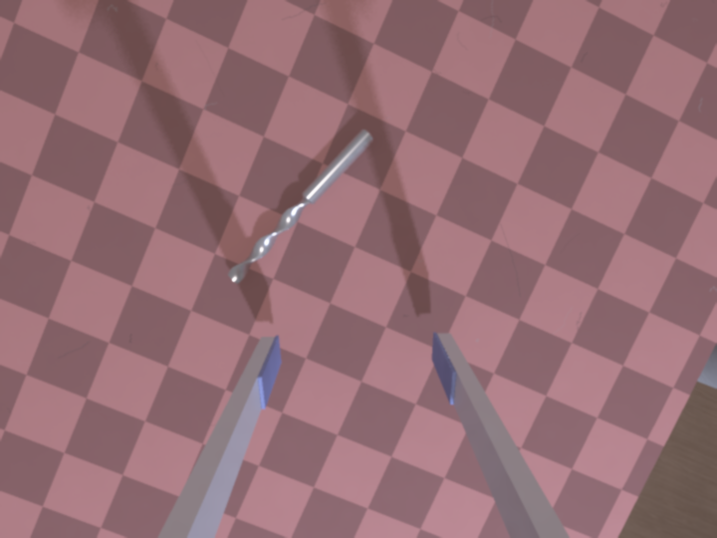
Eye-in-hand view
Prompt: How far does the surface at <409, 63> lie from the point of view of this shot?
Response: 5.8 inches

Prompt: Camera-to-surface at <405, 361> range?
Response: 6.2 inches

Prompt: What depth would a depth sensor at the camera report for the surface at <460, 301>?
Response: 6.1 inches

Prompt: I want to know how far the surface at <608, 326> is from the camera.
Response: 6.3 inches

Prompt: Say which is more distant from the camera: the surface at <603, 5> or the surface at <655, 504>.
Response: The surface at <655, 504>

